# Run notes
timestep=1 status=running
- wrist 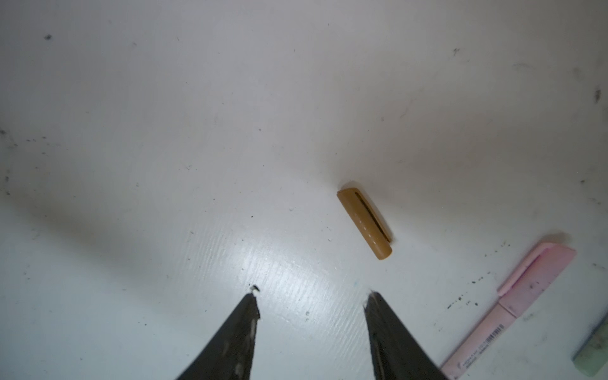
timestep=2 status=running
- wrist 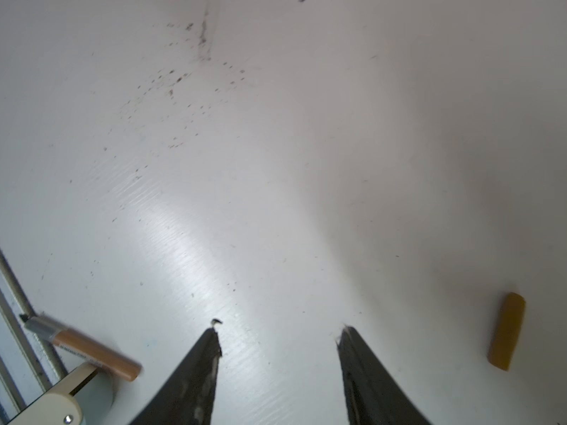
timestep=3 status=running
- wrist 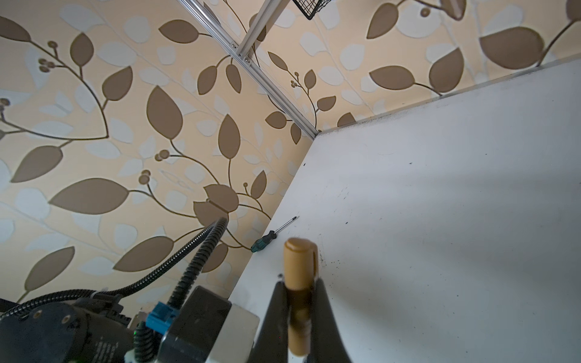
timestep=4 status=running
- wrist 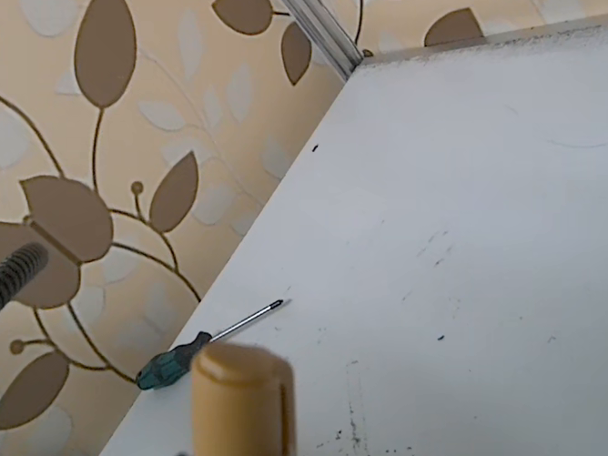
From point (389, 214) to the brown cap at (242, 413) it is 57 centimetres.
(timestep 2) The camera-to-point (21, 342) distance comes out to 22 centimetres.
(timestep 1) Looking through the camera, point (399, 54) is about 16 centimetres away.
